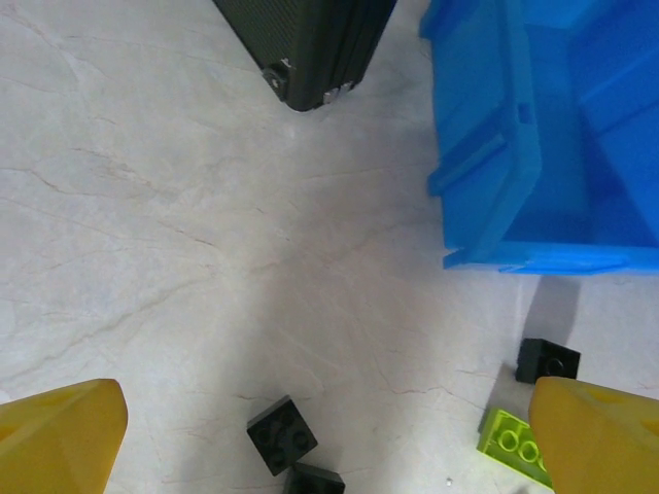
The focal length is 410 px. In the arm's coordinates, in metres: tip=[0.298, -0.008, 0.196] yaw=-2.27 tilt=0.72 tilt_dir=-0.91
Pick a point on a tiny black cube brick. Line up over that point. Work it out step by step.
Tiny black cube brick: pixel (282, 437)
Going straight down, the gripper lands at: (274, 368)
Offset right in the picture ≈ 0.005 m
Offset up in the picture ≈ -0.039 m
Picture right, in the arm's axes = (cos(yaw), sin(yaw)) = (cos(-2.27), sin(-2.27)) = (-0.644, -0.765)
Picture up, in the arm's axes = (-sin(yaw), cos(yaw)) = (0.765, -0.644)
Move = offset right · picture right + offset up · picture up = 0.005 · (-0.644, -0.765) + (-0.039) · (0.765, -0.644) = (-0.033, 0.021) m
Target = tip + move = (0.298, -0.008) + (-0.033, 0.021) = (0.265, 0.013) m
Distance to move = √((-0.033)² + 0.021²) = 0.039 m
Lined up to begin with (within 0.02 m)? 0.039 ≥ 0.02, so no
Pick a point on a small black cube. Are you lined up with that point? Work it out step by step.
Small black cube: pixel (305, 479)
Going straight down, the gripper lands at: (274, 368)
Offset right in the picture ≈ 0.019 m
Offset up in the picture ≈ -0.061 m
Picture right, in the arm's axes = (cos(yaw), sin(yaw)) = (cos(-2.27), sin(-2.27)) = (-0.644, -0.765)
Picture up, in the arm's axes = (-sin(yaw), cos(yaw)) = (0.765, -0.644)
Move = offset right · picture right + offset up · picture up = 0.019 · (-0.644, -0.765) + (-0.061) · (0.765, -0.644) = (-0.059, 0.025) m
Target = tip + move = (0.298, -0.008) + (-0.059, 0.025) = (0.239, 0.017) m
Distance to move = √((-0.059)² + 0.025²) = 0.064 m
Lined up (within 0.02 m)? 0.064 ≥ 0.02, so no
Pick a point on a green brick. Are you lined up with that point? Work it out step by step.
Green brick: pixel (507, 442)
Going straight down, the gripper lands at: (274, 368)
Offset right in the picture ≈ 0.155 m
Offset up in the picture ≈ -0.049 m
Picture right, in the arm's axes = (cos(yaw), sin(yaw)) = (cos(-2.27), sin(-2.27)) = (-0.644, -0.765)
Picture up, in the arm's axes = (-sin(yaw), cos(yaw)) = (0.765, -0.644)
Move = offset right · picture right + offset up · picture up = 0.155 · (-0.644, -0.765) + (-0.049) · (0.765, -0.644) = (-0.137, -0.087) m
Target = tip + move = (0.298, -0.008) + (-0.137, -0.087) = (0.161, -0.095) m
Distance to move = √((-0.137)² + (-0.087)²) = 0.162 m
Lined up (within 0.02 m)? 0.162 ≥ 0.02, so no
